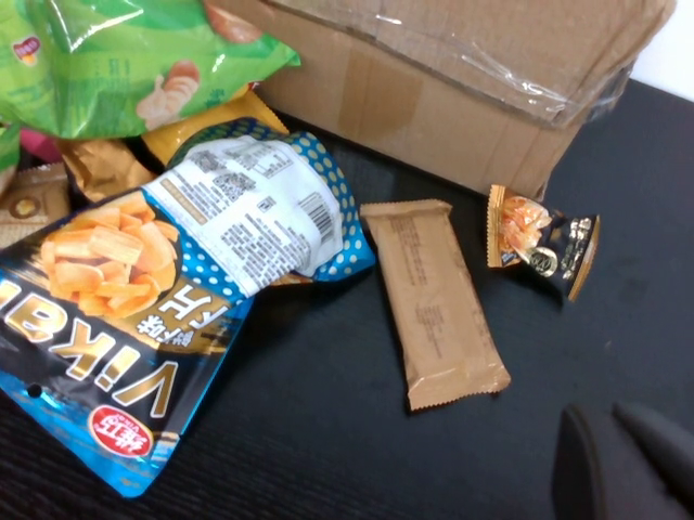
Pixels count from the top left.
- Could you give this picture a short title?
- Assorted snacks beside a cardboard box
- I want to know how far the brown bar @ x=434, y=303 is from the camera.
- It's 16.2 in away.
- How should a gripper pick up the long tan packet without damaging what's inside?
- Grip it gently across its narrow width near the middle, without squeezing hard.
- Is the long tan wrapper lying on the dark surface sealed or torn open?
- It looks sealed, with both crimped ends intact.
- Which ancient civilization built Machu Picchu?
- The Inca built Machu Picchu in the 15th century.
